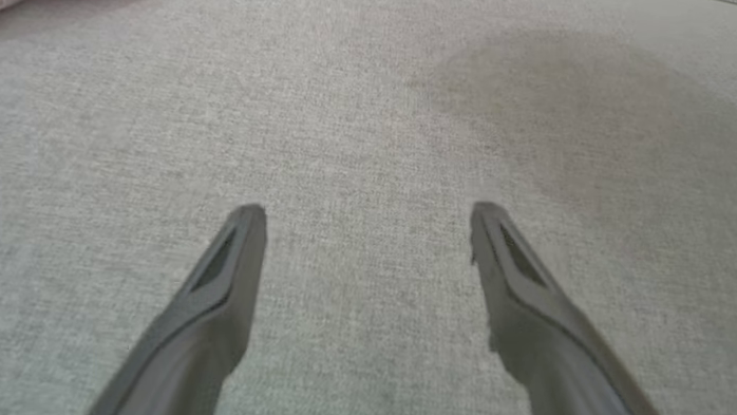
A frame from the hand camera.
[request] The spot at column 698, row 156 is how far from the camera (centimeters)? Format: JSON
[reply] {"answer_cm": 21.5}
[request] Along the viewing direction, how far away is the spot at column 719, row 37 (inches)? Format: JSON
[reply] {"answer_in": 12.3}
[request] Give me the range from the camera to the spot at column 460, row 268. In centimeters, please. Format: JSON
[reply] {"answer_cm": 16.1}
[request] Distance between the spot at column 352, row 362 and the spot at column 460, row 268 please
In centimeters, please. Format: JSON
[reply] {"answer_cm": 4.6}
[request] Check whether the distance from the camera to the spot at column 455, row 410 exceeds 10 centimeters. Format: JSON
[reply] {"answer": true}
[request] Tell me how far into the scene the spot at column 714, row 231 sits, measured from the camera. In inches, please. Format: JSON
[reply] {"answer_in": 7.4}
